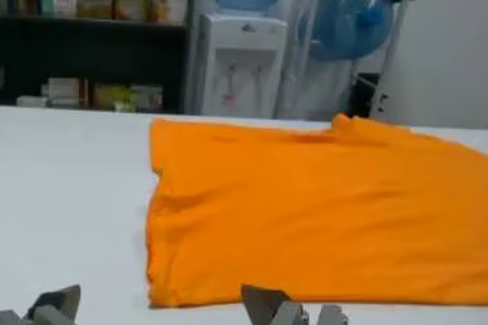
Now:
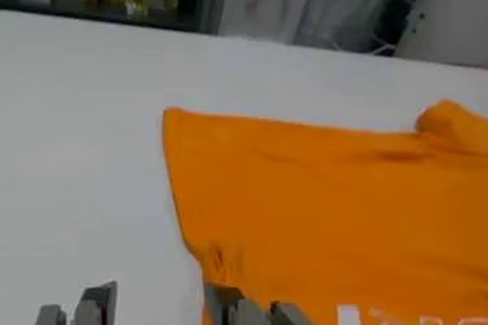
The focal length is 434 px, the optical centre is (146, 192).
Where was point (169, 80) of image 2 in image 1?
[143, 151]
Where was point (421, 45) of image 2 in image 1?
[391, 122]
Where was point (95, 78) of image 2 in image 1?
[77, 152]
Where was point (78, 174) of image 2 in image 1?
[59, 225]
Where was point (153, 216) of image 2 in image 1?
[125, 254]
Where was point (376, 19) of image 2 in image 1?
[345, 103]
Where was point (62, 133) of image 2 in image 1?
[46, 195]
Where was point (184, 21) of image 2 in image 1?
hidden
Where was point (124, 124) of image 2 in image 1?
[102, 185]
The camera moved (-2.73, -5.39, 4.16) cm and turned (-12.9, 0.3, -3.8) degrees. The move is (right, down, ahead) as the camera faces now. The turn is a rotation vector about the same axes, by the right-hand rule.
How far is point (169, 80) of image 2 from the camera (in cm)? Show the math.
Same point in image 1: (143, 151)
Lens distortion: small
Without the rotation = (143, 151) rotated by (12.9, -0.3, 3.8) degrees = (147, 48)
Parallax in y = 48 − 80 = -32 px
Pixels from centre = 48 − 192 = -144 px
Depth = (focal length × move down − pixels from centre × move ahead) ÷ parallax = (434 × (-5.39) − (-144) × 4.16) ÷ (-32) = (-2339.26 − (-599.04)) ÷ (-32) = -1740.22 ÷ (-32) = 54.4 cm
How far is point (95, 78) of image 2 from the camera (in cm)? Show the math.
Same point in image 1: (77, 152)
Lens distortion: small
Without the rotation = (77, 152) rotated by (12.9, -0.3, 3.8) degrees = (78, 45)
Parallax in y = 45 − 78 = -33 px
Pixels from centre = 45 − 192 = -147 px
Depth = (focal length × move down − pixels from centre × move ahead) ÷ parallax = (434 × (-5.39) − (-147) × 4.16) ÷ (-33) = (-2339.26 − (-611.52)) ÷ (-33) = -1727.74 ÷ (-33) = 52.4 cm
